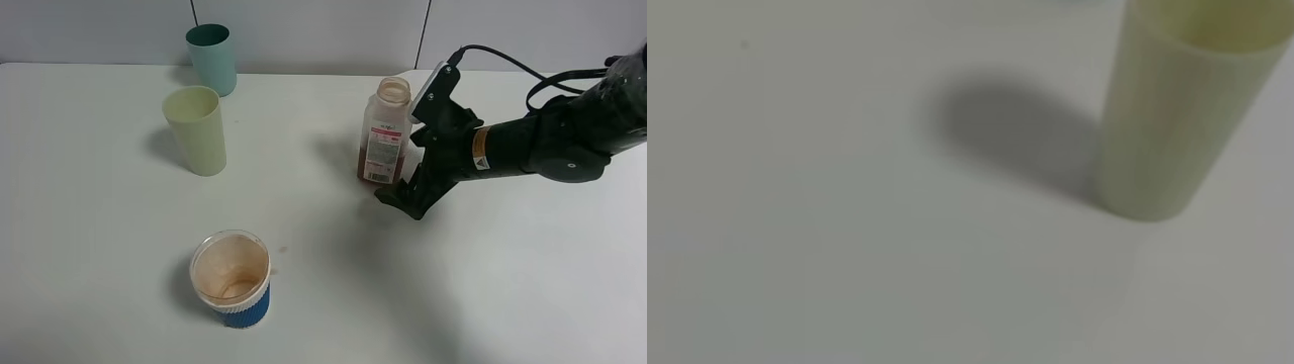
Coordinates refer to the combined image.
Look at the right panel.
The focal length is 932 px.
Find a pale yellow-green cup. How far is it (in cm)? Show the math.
Position in the image: (1185, 88)
Endpoints: (1118, 45), (1240, 121)
Size in pixels = sqrt((1240 - 1118)**2 + (121 - 45)**2) = 144 px
Actual size ~ 5.3 cm
Distance = focal length * actual size / size in pixels = 932 * 5.3 / 144 = 34.3 cm
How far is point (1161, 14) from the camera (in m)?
0.359
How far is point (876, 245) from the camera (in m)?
0.388
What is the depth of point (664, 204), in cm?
39.9
